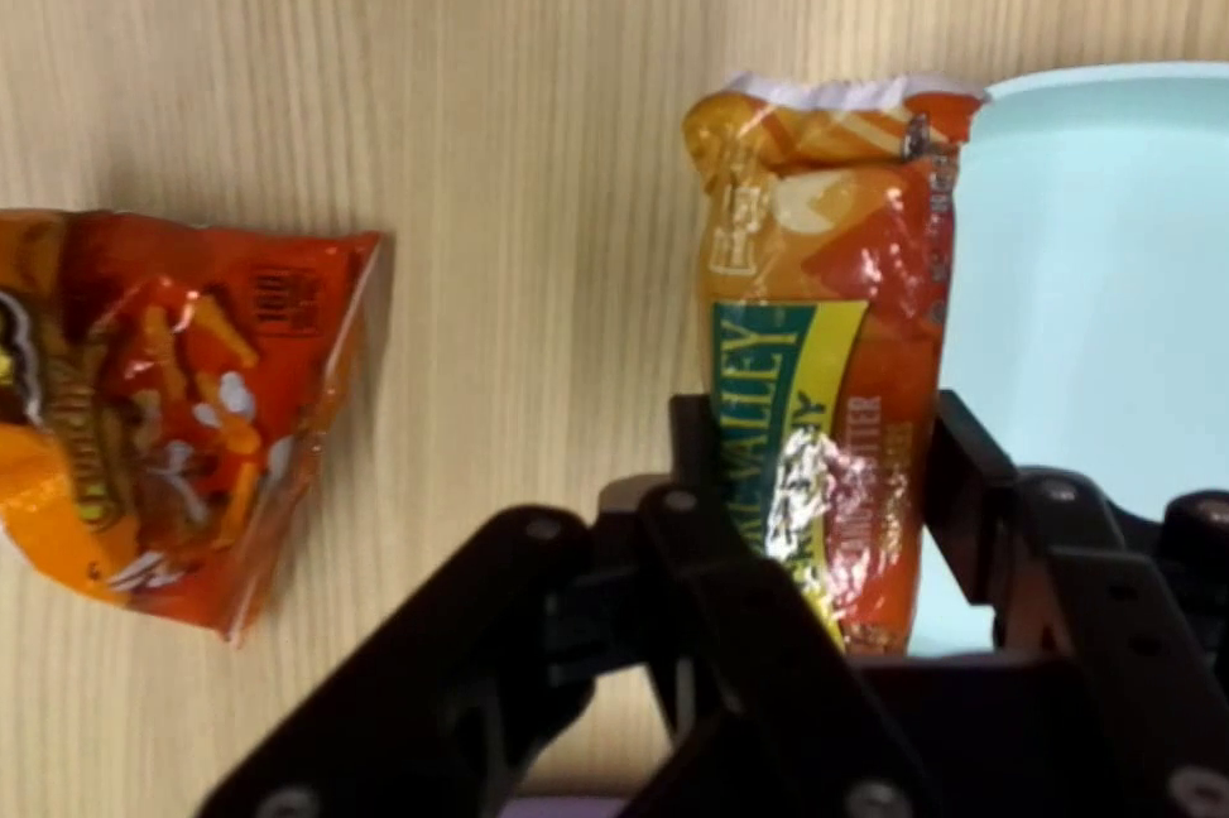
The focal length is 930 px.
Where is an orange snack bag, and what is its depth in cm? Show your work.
Location: (147, 415)
Endpoints: (73, 591), (106, 212)
Apparent size = √((106 − 73)² + (591 − 212)²) = 380 px
Physical size ≈ 8.7 cm
Distance from the camera = focal length × physical size / apparent size = 930 × 8.7 / 380 = 21.3 cm
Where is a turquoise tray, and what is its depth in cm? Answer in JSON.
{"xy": [1170, 313], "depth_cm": 27.2}
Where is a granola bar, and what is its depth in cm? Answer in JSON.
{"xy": [822, 376], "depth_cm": 15.3}
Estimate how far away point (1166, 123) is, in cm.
25.6
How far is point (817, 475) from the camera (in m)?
0.16
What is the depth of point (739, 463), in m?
0.16
